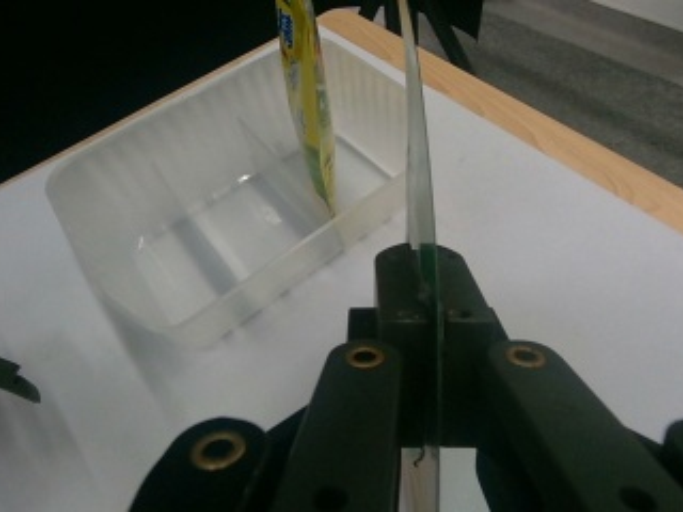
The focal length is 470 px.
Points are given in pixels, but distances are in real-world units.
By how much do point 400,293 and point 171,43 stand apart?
1.406 metres

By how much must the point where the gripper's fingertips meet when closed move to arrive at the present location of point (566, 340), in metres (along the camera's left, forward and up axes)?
(-0.131, 0.183, -0.049)

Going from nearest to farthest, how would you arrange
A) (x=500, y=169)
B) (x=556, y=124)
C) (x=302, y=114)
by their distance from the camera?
(x=302, y=114)
(x=500, y=169)
(x=556, y=124)

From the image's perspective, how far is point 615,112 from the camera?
4.267 ft

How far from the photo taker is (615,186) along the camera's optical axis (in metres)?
0.382

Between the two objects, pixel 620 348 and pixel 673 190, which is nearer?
pixel 620 348

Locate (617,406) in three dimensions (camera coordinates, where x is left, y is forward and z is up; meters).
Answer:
(-0.166, 0.267, -0.091)

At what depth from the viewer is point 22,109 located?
1.158m

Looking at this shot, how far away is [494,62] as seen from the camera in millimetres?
1518

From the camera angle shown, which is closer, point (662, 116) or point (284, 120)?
point (284, 120)

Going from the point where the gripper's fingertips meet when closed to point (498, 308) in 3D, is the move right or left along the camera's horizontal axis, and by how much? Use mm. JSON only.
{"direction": "right", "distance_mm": 92}

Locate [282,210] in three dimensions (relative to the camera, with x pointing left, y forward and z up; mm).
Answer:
(49, 399, 39)

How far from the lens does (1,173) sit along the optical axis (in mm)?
1225

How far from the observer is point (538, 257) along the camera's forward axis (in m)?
0.332

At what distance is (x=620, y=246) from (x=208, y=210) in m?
0.332

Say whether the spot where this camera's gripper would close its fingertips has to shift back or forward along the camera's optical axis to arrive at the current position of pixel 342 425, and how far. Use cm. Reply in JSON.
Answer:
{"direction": "back", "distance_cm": 5.4}

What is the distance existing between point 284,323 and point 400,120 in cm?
17.1

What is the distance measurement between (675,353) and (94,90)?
1367mm

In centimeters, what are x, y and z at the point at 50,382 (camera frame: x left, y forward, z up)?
(20.5, 34.1, -9.0)

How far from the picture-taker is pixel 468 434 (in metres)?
0.078

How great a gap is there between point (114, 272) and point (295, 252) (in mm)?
123

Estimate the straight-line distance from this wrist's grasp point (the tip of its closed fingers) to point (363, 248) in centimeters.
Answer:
25.2

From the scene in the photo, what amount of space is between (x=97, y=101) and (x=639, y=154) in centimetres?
145.5

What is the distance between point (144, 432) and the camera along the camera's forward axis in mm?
309

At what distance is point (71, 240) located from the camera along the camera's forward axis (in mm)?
288

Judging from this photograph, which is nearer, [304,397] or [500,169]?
[304,397]

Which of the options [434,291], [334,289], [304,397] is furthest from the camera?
[334,289]
